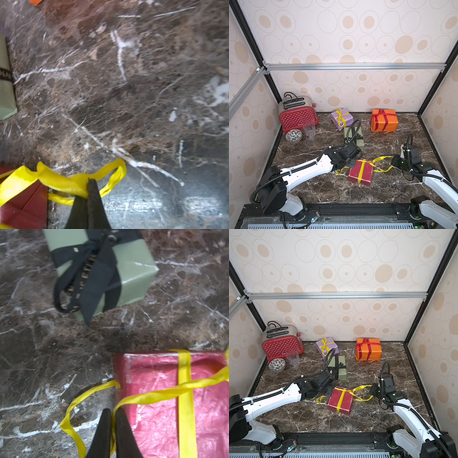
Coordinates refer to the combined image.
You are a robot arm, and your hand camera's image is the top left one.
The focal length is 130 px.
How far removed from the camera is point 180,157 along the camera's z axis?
15.8 centimetres

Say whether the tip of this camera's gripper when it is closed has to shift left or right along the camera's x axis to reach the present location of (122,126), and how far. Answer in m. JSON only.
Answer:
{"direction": "right", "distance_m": 0.029}

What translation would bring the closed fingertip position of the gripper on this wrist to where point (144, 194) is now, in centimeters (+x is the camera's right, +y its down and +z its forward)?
(5.3, 3.7, 6.9)

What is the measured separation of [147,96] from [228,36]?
9.1cm

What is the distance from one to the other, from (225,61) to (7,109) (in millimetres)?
304

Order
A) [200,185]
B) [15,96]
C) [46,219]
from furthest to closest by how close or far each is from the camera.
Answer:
[15,96]
[46,219]
[200,185]

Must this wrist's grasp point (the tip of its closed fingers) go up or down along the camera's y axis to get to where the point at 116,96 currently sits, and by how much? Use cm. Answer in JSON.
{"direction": "up", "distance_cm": 7.3}

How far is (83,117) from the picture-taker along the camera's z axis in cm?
18.5

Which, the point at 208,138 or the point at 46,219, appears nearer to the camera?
the point at 208,138

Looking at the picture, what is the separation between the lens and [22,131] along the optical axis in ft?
0.69

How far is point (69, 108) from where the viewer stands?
19.1 cm

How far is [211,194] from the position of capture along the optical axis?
0.15 meters

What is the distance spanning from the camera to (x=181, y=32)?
0.17 metres

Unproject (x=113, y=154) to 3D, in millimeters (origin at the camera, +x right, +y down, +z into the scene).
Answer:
(-3, 49, 172)

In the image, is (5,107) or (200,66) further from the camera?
(5,107)

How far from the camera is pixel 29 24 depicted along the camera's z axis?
0.22 m

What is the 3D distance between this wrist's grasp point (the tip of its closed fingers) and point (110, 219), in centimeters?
10.8

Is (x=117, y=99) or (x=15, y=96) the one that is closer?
(x=117, y=99)

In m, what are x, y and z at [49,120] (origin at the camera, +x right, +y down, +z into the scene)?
(-0.110, 0.009, 0.198)

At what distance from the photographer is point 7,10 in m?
0.24

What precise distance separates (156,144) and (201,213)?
73mm

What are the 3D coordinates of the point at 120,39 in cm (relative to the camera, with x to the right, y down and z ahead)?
(0.7, -9.5, 18.0)

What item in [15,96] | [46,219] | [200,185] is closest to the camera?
[200,185]

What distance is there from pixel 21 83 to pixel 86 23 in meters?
0.16

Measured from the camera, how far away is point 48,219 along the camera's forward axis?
18.9 centimetres

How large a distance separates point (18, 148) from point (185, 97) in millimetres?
271
